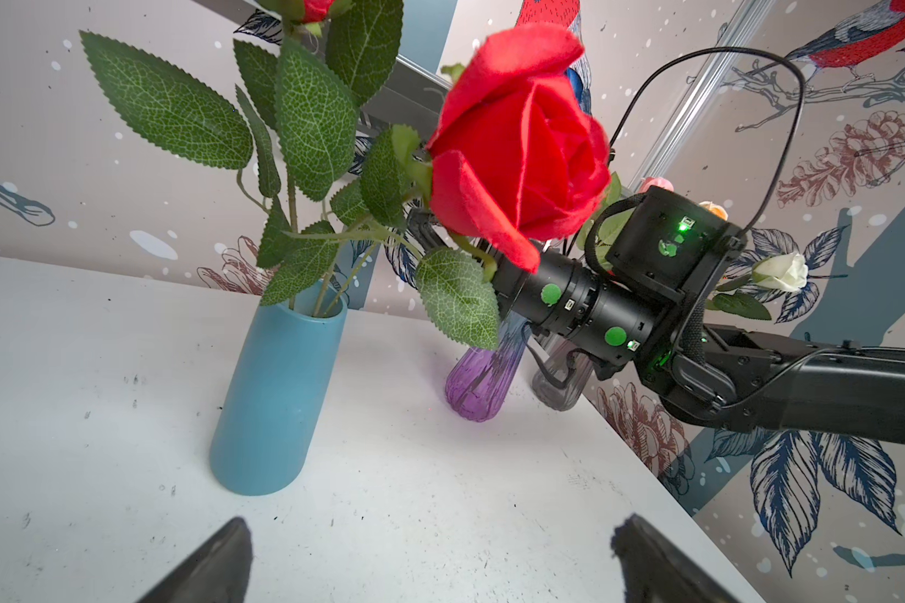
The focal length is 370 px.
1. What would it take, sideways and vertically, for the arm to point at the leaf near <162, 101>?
0.125 metres to the left and 0.096 metres up in the tool frame.
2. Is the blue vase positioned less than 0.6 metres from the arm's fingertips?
Yes
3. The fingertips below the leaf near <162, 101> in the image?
Yes.
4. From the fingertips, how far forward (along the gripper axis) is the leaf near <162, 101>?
Roughly 0.140 metres.
